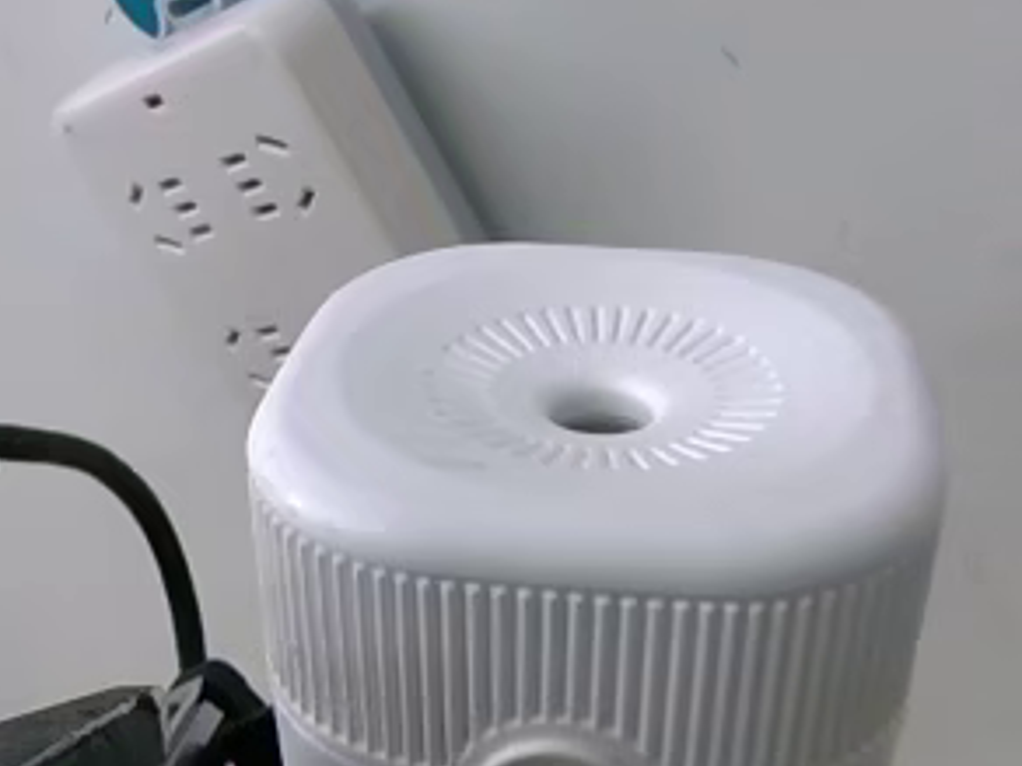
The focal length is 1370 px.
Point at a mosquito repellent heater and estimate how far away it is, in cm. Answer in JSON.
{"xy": [600, 505], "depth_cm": 9.1}
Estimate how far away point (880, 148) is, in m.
0.294
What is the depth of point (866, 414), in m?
0.100
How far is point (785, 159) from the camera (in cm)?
30.1
